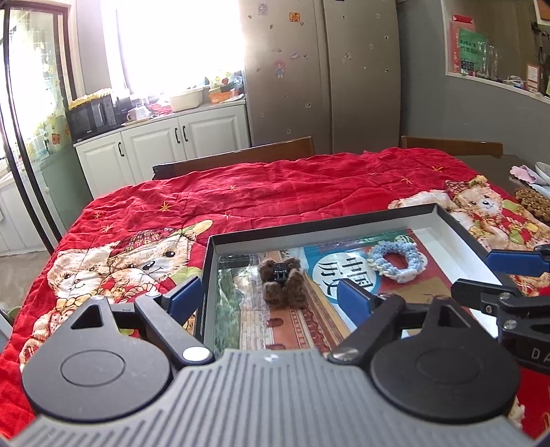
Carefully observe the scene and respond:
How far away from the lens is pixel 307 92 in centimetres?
122.1

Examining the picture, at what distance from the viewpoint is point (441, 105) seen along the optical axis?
102.8cm

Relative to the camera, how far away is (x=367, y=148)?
140.8 centimetres

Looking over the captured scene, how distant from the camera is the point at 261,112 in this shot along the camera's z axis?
1.257 m

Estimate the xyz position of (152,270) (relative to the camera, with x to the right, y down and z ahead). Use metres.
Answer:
(-0.161, 0.068, 0.311)

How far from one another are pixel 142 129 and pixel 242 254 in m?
1.612

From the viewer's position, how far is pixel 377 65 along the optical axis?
3.809 ft

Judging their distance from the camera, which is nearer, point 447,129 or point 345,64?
point 447,129

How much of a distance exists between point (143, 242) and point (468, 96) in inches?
52.89

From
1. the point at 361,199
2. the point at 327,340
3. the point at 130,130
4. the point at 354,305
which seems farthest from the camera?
the point at 130,130

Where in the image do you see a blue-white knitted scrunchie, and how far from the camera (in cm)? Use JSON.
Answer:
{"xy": [399, 260], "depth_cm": 27.6}

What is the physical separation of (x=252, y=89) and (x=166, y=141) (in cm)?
75.1

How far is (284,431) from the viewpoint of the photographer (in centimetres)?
3.6

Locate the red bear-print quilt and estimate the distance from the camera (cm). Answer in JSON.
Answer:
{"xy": [275, 186], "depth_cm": 46.5}

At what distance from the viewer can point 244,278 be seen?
0.281 meters

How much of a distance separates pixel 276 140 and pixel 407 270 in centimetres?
121.1

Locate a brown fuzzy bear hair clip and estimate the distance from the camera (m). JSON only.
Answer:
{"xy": [283, 282], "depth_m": 0.235}

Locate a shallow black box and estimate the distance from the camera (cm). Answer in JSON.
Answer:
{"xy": [457, 227], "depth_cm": 26.9}

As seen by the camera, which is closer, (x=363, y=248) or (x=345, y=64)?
(x=363, y=248)

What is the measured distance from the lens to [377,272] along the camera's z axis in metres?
0.266

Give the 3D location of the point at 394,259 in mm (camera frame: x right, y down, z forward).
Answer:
(145, 48, 278)
